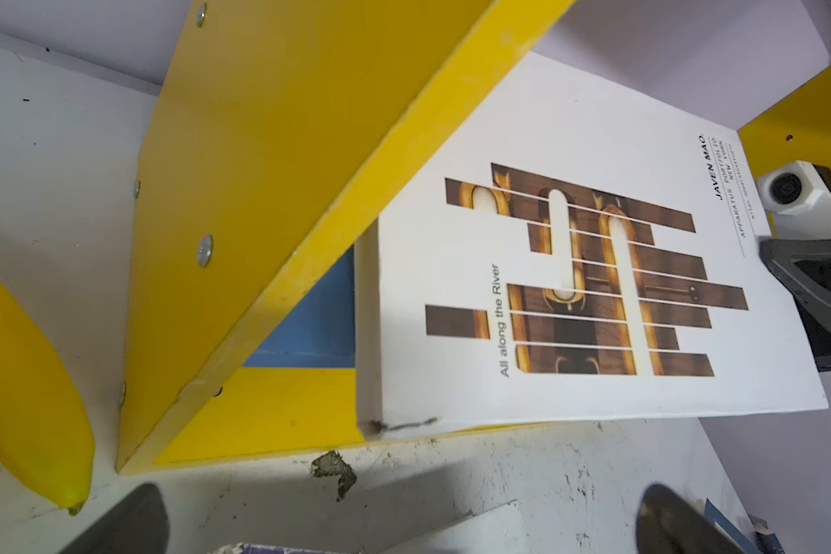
Depth-wise, along the approach, the white book seen at (505,329) lies in front of the fingers by 70 millimetres.
Projected onto the approach axis, the distance from the fingertips to the yellow banana seen at (18,395) comes to 73 millimetres.
The lateral move that lines the hand up with the yellow banana seen at (18,395) is 148 millimetres left.
Horizontally, the white book seen at (505,329) is offset from the gripper to the right.
